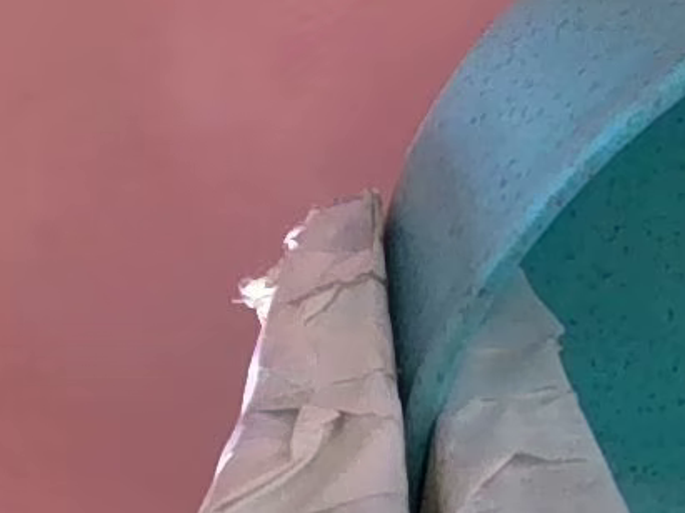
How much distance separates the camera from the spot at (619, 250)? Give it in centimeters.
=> Approximately 15.5 centimeters.
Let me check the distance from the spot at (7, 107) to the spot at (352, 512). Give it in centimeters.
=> I'd say 9.5 centimeters.
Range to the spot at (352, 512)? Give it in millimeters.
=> It's 85 millimeters away.
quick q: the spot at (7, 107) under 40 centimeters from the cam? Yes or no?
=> Yes
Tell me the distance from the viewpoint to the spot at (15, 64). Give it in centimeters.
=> Maybe 15.4 centimeters.
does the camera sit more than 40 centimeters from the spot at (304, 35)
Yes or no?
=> No
